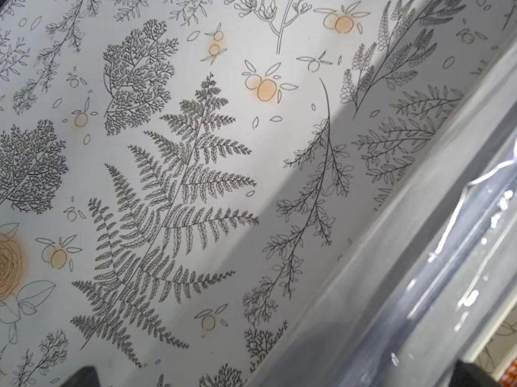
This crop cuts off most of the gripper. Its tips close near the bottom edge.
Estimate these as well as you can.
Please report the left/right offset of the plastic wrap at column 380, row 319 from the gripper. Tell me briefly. Roughly 35 mm right for the plastic wrap.
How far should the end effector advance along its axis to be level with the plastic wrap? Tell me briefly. 22 mm along the approach axis.
